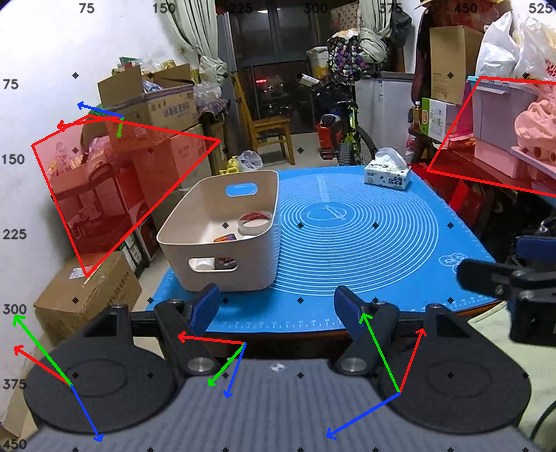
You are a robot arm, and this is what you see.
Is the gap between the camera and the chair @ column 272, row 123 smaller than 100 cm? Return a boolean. False
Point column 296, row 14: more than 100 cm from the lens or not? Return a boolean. True
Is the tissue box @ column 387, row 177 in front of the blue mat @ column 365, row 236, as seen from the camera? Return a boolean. False
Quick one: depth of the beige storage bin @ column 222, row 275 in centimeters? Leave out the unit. 40.6
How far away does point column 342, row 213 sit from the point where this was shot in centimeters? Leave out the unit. 62.6
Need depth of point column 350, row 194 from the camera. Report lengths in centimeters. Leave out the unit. 71.3
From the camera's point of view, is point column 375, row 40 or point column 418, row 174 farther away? point column 375, row 40
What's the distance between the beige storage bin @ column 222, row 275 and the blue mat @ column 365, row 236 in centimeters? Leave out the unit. 30.5
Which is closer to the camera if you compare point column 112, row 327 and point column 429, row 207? point column 112, row 327
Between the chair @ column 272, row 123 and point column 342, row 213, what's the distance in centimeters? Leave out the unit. 178.5
